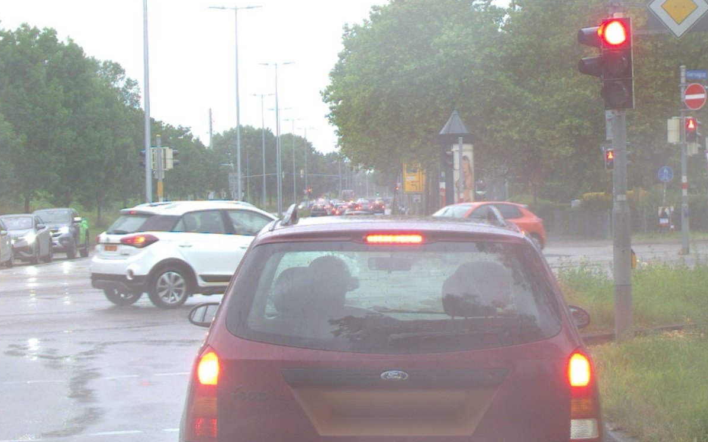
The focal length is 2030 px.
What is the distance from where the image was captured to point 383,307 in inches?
288

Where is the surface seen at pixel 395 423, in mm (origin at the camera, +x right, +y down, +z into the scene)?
(149, 722, 7274)

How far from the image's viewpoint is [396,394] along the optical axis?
732 centimetres

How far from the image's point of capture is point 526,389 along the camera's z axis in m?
7.31

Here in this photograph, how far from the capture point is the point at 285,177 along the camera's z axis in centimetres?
735

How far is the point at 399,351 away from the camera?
24.0 feet

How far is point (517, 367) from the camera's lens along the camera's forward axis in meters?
7.29

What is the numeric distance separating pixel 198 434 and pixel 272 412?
281 millimetres

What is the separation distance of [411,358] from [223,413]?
0.71 m

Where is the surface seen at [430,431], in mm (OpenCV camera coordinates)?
(274, 752, 7270)

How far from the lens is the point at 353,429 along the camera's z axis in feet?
24.0

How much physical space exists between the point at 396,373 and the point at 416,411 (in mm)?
164

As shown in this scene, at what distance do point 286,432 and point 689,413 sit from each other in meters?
5.59

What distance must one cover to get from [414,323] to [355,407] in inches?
14.7

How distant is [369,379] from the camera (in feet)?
23.9

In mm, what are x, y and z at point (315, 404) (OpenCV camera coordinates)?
(-140, 654, 7271)

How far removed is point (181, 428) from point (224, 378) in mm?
644

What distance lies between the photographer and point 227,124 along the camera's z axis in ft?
24.1
